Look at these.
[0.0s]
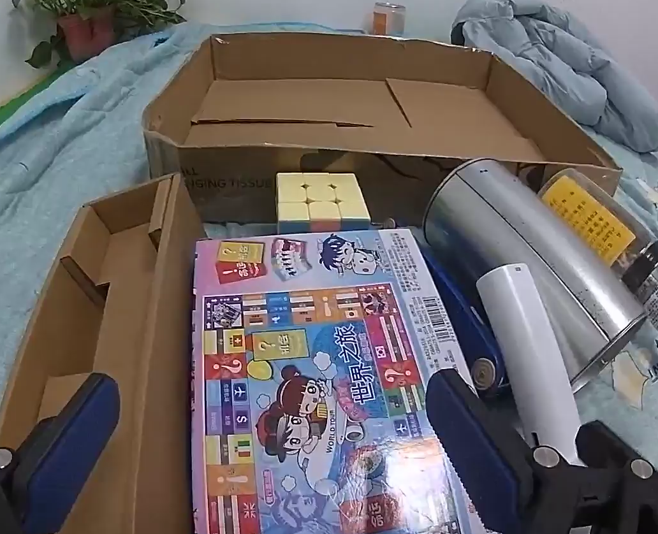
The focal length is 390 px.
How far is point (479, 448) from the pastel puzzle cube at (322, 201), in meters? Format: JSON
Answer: {"estimate_m": 0.212}
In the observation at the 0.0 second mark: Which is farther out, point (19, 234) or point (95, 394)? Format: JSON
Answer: {"estimate": "point (19, 234)"}
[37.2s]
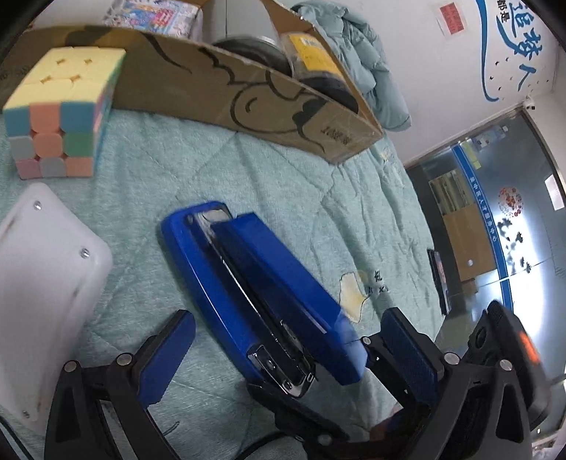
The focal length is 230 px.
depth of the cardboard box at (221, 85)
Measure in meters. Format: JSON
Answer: {"estimate_m": 0.145}
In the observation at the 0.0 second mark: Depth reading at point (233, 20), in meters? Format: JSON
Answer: {"estimate_m": 0.973}
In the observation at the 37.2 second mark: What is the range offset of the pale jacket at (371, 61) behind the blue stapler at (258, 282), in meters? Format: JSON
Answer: {"estimate_m": 0.366}
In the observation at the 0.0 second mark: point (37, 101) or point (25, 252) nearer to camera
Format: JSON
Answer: {"estimate": "point (25, 252)"}
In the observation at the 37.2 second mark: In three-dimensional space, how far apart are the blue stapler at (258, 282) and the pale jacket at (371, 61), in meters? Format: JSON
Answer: {"estimate_m": 0.707}
